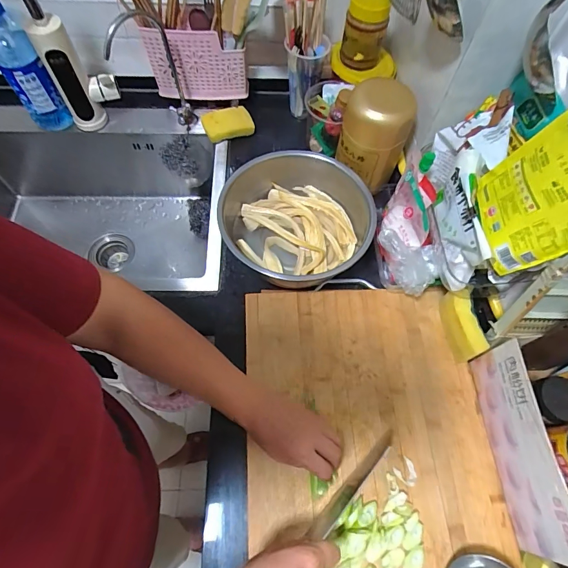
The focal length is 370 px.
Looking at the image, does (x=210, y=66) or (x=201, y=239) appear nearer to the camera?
(x=210, y=66)

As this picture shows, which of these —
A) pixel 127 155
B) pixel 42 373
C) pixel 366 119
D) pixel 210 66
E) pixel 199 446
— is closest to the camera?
pixel 42 373

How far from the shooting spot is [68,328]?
0.30 metres

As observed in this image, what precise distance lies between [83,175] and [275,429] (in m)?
0.76

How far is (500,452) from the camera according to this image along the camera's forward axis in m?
0.48

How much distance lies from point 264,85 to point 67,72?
365 millimetres

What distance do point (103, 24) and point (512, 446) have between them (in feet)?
3.19

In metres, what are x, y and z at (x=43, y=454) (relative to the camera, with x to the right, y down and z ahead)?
(-0.150, 0.106, 0.230)

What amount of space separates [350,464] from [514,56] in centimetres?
59.1

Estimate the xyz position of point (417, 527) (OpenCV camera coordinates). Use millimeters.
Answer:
(168, 306, 463)

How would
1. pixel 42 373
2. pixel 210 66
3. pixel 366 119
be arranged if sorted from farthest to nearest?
pixel 210 66 → pixel 366 119 → pixel 42 373

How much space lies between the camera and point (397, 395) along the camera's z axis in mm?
541

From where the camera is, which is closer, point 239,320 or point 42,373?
point 42,373

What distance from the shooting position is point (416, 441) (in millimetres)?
515

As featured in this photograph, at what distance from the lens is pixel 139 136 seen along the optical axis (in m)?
0.76

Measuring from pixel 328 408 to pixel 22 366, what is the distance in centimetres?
39.8

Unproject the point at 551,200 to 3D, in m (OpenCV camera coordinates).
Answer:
(0.299, -0.093, 0.411)

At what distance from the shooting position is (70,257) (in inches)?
12.62

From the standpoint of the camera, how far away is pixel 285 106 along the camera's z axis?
815mm

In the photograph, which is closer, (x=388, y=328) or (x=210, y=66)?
(x=388, y=328)

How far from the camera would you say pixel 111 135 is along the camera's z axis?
762mm

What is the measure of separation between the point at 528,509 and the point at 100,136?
3.106 feet

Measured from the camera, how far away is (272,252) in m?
0.63
